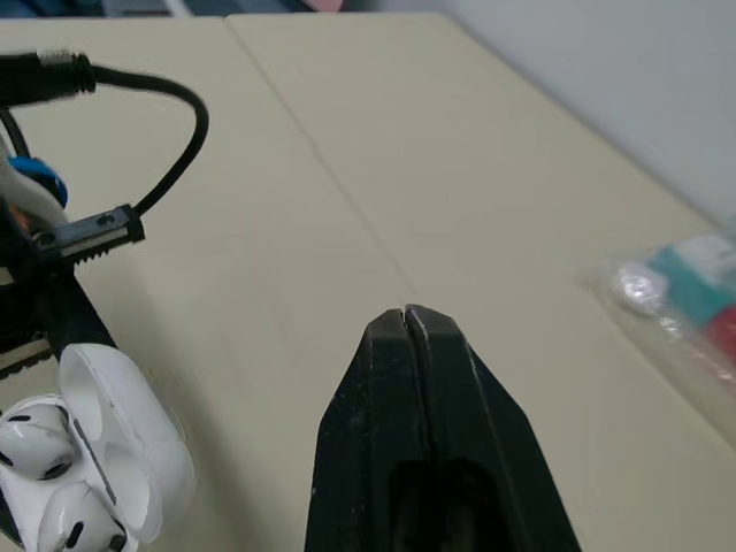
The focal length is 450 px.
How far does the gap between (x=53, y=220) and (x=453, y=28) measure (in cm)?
81.3

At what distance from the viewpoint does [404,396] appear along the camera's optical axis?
65 mm

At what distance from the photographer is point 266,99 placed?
518mm

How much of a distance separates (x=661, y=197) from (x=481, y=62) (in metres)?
0.35

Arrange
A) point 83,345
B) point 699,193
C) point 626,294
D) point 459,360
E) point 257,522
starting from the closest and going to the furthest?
point 459,360
point 83,345
point 257,522
point 626,294
point 699,193

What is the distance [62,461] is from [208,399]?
0.13 meters

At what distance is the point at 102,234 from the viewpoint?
0.511 ft

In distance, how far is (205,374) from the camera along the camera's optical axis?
0.29m

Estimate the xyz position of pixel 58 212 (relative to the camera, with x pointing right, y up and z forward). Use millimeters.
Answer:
(-116, 24, 165)

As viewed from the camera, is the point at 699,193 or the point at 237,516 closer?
the point at 237,516

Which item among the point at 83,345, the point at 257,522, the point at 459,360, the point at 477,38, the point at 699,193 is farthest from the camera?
the point at 477,38

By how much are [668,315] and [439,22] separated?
0.66m

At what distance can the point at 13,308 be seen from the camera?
0.473ft

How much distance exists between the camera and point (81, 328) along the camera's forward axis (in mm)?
141

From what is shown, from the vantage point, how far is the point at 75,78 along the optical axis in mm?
126

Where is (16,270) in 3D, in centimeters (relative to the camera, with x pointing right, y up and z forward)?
(-11.1, 0.2, 13.9)

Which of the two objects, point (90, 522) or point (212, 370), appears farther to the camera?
point (212, 370)

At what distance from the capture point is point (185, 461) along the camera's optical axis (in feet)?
0.34

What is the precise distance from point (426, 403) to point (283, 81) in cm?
56.9

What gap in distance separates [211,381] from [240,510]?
0.267 feet

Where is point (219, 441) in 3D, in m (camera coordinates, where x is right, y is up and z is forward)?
(-0.088, -0.096, 0.262)

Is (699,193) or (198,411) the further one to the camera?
(699,193)

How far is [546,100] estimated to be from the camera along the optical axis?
0.68m
